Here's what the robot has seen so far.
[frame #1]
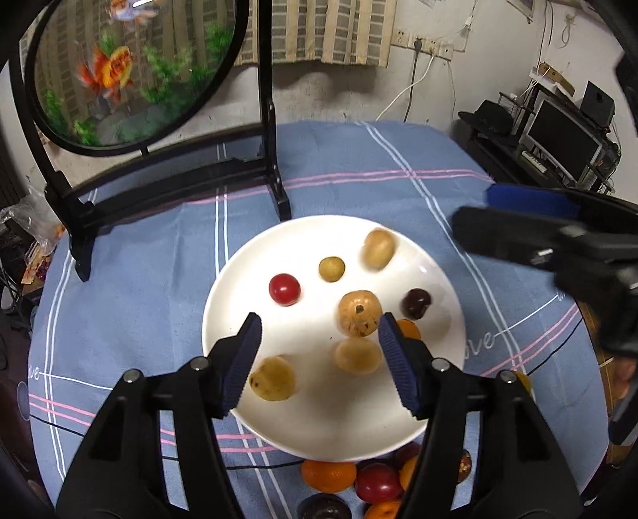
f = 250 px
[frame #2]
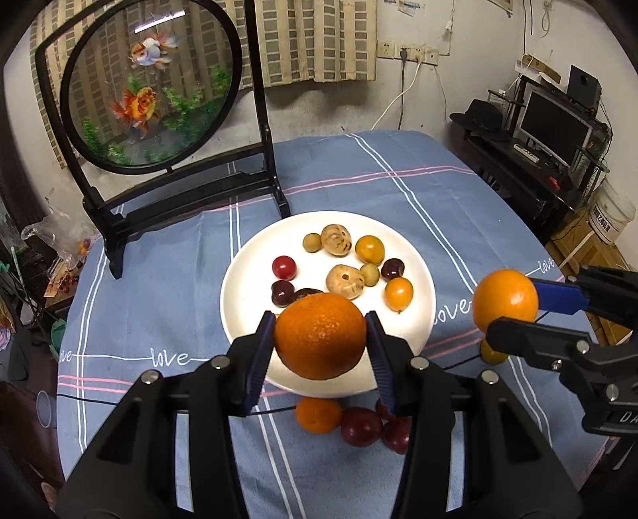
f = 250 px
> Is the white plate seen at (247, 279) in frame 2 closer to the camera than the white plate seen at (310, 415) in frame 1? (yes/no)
no
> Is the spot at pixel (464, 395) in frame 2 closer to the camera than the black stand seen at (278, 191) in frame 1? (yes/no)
yes
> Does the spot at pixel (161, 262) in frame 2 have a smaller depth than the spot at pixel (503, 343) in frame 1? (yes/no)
no
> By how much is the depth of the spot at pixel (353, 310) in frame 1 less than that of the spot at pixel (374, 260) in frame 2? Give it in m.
0.094
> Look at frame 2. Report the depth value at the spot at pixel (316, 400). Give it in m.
0.199
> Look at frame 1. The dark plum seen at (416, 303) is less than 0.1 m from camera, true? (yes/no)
no
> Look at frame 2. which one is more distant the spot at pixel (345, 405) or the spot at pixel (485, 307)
spot at pixel (345, 405)
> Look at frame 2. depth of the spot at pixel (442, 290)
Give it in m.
0.297
